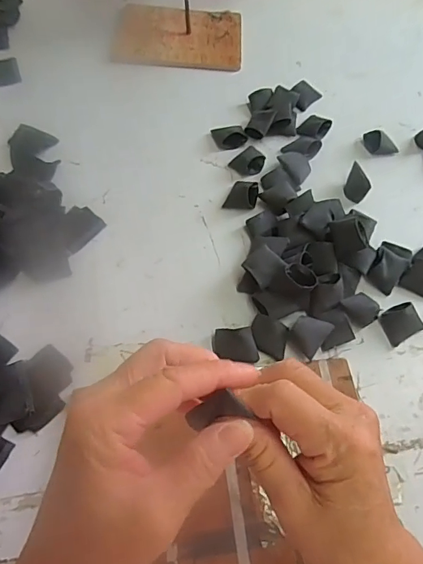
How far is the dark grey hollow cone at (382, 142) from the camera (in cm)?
61.3
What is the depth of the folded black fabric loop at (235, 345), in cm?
46.1
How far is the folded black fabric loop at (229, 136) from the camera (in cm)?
60.0
